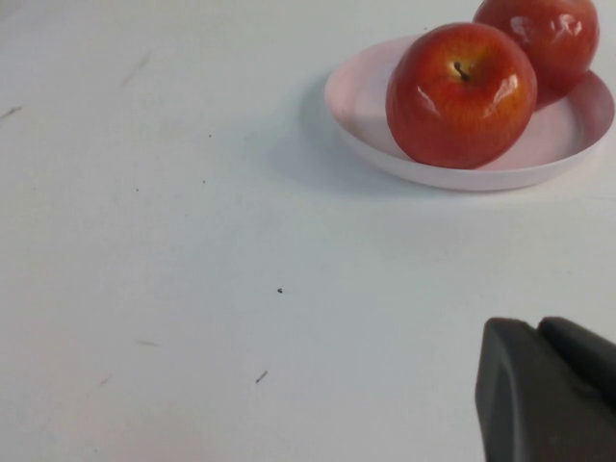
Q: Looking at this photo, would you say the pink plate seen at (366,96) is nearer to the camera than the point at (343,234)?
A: No
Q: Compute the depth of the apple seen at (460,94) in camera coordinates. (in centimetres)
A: About 30.3cm
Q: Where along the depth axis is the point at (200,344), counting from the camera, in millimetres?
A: About 274mm
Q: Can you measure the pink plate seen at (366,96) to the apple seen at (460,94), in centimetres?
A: About 12.8cm
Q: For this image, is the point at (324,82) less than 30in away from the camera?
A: Yes
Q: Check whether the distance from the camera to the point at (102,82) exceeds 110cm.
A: No
